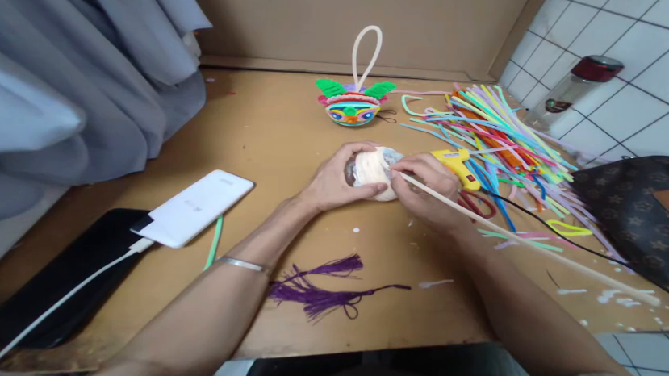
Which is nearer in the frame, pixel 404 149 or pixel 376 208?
pixel 376 208

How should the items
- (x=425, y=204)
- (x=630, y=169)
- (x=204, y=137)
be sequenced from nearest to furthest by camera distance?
(x=425, y=204) < (x=630, y=169) < (x=204, y=137)

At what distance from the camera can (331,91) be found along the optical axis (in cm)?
43.0

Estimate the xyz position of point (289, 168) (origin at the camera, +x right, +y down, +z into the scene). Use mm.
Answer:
(-74, -48, 450)

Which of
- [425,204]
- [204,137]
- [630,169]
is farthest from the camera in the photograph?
[204,137]

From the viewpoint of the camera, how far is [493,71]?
25.31 inches

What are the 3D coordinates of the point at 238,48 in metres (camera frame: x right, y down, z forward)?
(-0.251, -0.483, 0.634)

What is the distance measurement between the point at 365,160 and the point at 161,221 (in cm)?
27.2

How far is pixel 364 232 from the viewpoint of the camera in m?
0.368

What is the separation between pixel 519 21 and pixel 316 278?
0.897 metres

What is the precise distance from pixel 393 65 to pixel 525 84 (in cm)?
38.2

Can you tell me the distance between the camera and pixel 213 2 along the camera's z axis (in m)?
0.580

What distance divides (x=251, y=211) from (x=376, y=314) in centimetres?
23.6

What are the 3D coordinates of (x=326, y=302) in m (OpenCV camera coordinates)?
(-0.005, 0.167, 0.318)

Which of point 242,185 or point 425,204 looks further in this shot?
point 242,185

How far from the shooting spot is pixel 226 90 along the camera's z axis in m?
0.597

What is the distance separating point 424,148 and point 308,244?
0.988ft

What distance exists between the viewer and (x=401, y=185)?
0.290 meters

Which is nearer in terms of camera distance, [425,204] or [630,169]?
[425,204]

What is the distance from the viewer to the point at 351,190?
31.9cm

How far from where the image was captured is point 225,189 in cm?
39.7

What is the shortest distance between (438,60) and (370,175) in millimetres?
655

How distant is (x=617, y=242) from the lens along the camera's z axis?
1.074 feet
